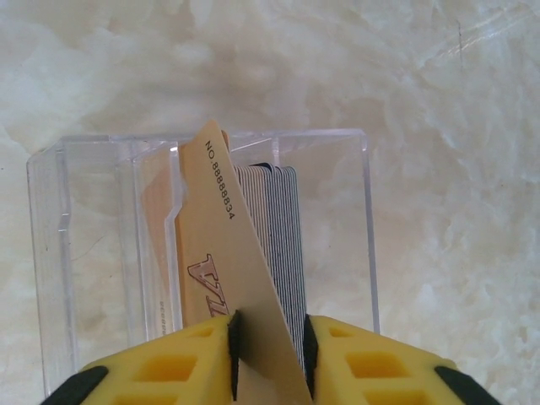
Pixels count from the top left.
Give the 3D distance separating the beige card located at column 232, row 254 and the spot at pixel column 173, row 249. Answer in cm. 4.5 cm
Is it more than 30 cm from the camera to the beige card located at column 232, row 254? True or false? false
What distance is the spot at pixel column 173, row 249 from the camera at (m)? 0.144 m
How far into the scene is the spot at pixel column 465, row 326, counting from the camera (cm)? 23.1 cm
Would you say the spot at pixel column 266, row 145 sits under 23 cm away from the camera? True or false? true
